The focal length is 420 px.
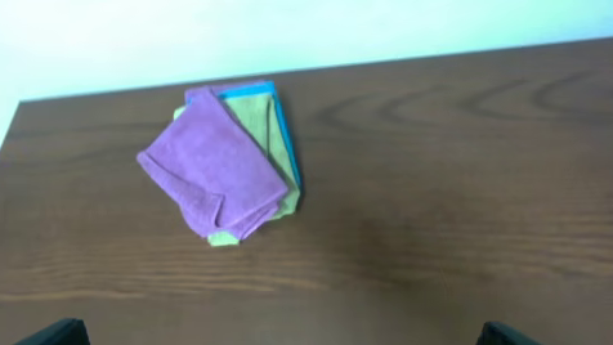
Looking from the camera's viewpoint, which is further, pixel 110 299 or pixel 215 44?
pixel 215 44

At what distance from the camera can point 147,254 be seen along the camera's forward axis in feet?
1.709

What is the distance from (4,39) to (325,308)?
64.4 cm

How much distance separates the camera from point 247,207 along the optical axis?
45.4 cm

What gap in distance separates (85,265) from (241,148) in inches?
10.45

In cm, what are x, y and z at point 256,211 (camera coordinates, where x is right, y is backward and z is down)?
(-5.5, -45.9, 4.4)

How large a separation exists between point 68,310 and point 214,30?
441mm

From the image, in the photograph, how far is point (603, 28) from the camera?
2.132 feet

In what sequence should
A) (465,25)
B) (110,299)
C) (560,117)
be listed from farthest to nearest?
1. (465,25)
2. (560,117)
3. (110,299)

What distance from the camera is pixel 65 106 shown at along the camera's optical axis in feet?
2.253

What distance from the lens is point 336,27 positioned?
0.637 meters

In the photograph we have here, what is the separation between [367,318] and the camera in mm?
455

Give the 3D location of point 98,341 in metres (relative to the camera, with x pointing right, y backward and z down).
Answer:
(-0.245, -0.464, 0.199)

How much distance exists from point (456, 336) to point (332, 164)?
0.256 m

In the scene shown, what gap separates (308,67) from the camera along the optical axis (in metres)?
0.689

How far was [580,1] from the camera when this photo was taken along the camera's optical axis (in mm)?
616

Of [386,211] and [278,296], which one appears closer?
[278,296]

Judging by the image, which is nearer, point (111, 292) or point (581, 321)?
point (581, 321)

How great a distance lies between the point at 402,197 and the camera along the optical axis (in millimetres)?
532

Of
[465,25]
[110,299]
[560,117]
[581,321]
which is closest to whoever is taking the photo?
[581,321]

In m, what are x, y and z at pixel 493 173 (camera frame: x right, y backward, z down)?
(0.233, -0.539, 0.001)

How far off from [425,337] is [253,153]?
270 millimetres

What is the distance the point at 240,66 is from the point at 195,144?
25.4 centimetres
